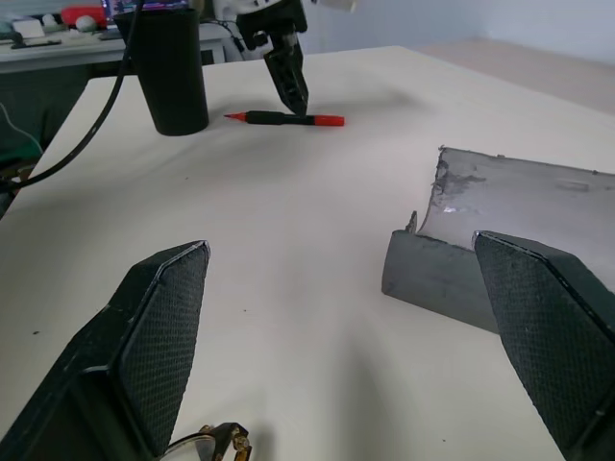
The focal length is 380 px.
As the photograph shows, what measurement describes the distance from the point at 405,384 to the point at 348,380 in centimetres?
2.5

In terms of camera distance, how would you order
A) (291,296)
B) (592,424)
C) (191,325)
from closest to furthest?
(592,424) → (191,325) → (291,296)

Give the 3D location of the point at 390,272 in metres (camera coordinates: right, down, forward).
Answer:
(0.046, 0.022, 0.194)

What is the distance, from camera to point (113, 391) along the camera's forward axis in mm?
56

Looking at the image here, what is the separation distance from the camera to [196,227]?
27.3 centimetres

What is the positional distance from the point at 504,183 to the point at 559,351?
0.691 ft

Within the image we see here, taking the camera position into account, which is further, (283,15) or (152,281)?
(283,15)

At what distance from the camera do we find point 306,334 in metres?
0.192

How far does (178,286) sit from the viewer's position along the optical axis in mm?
79

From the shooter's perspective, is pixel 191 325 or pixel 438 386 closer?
pixel 191 325

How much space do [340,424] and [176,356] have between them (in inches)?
4.03

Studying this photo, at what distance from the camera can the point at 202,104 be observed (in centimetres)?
41.1

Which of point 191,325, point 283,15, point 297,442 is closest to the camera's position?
point 191,325

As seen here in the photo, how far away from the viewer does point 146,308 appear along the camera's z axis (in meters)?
0.065

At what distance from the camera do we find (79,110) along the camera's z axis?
1.623ft

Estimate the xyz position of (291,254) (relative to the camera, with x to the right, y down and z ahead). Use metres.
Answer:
(-0.006, 0.015, 0.244)

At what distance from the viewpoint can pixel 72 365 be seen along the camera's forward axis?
55mm

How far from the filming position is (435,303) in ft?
0.634

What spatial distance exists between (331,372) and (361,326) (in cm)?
3.2

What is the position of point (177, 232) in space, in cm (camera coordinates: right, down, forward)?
(-8.8, 0.2, 26.9)

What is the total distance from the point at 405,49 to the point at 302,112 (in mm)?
488

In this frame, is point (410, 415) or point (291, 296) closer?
point (410, 415)

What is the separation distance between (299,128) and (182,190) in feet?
0.539
